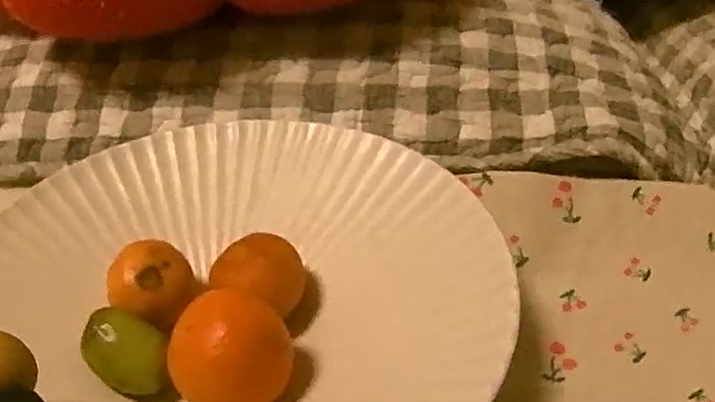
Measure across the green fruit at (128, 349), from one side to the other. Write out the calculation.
Real size ≈ 2.7 cm
Edges: (113, 388), (141, 318)
Size in the image = √((141 - 113)² + (388 - 318)²) = 75 px
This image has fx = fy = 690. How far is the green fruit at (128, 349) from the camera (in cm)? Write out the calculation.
Depth = focal length × real size / size in the image = 690 × 2.7 / 75 = 24.8 cm
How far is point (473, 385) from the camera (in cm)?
18.7
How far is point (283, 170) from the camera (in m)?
0.297
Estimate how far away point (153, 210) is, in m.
0.300
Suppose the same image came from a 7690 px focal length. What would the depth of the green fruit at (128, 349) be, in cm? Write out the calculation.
Depth = focal length × real size / size in the image = 7690 × 2.7 / 75 = 276.8 cm
